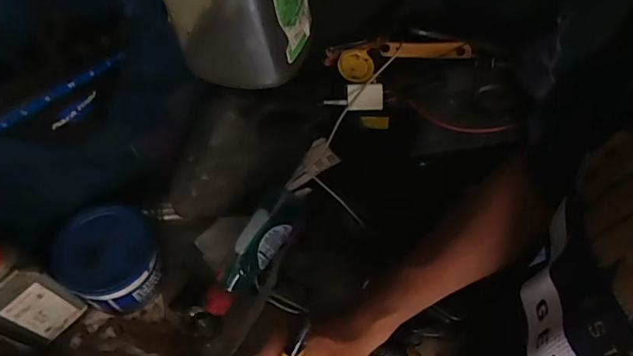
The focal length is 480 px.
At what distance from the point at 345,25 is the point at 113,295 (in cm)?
48.1

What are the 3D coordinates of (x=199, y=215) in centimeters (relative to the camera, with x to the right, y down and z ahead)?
(-14.4, 4.6, 60.5)

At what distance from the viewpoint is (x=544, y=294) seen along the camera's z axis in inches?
12.91

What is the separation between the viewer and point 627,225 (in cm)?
23.8

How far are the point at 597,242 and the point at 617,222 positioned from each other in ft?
0.06

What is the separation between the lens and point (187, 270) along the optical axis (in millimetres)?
625

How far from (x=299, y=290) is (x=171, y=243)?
0.576ft

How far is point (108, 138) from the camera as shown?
561mm

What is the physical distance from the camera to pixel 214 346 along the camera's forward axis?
58.3 cm

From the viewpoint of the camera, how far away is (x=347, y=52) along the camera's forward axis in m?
0.68

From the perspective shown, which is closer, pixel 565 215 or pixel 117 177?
pixel 565 215

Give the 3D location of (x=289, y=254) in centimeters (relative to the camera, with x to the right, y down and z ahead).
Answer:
(-3.4, 9.8, 62.1)

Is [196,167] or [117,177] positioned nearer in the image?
[196,167]

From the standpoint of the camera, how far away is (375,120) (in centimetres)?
64.6

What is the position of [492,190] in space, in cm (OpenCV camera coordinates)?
(16.9, 1.2, 44.4)

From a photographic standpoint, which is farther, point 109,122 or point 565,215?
point 109,122

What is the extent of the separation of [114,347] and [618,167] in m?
0.56

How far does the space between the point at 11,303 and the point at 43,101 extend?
21.9 cm

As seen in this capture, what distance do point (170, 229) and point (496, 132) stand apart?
443 mm

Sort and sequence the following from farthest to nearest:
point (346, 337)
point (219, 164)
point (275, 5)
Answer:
point (219, 164) > point (346, 337) > point (275, 5)

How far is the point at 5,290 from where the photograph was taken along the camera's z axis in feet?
1.57

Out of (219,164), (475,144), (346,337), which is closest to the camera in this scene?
(346,337)

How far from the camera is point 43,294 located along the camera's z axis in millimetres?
524
